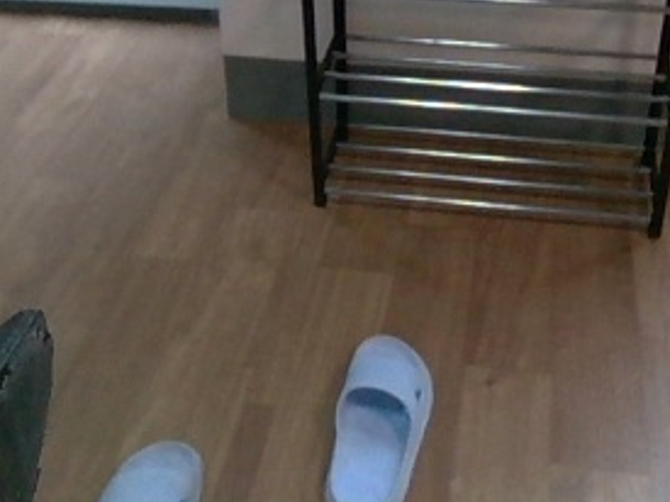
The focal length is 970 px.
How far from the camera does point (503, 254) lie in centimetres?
119.8

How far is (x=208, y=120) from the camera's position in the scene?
1.461m

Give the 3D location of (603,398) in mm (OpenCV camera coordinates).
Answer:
(279, 151, 1022)

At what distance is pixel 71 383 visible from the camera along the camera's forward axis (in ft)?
3.531

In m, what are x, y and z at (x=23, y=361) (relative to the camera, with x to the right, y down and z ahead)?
(-0.030, 0.010, 0.096)

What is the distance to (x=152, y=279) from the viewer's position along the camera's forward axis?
3.932ft

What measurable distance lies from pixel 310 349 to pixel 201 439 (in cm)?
15.8

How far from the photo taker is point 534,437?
3.251 ft

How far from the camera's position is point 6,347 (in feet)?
0.311

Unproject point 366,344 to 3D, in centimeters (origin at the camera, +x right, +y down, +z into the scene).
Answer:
(3.4, 9.6, 103.8)

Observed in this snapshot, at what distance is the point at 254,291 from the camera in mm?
1172

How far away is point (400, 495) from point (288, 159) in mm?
583

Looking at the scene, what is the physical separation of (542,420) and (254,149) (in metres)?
0.599

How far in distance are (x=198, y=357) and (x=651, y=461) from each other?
1.591 ft

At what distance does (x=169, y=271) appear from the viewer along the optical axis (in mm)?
1208

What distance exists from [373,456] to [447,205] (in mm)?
419

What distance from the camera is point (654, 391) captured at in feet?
3.377

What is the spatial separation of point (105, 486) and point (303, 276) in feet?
1.115
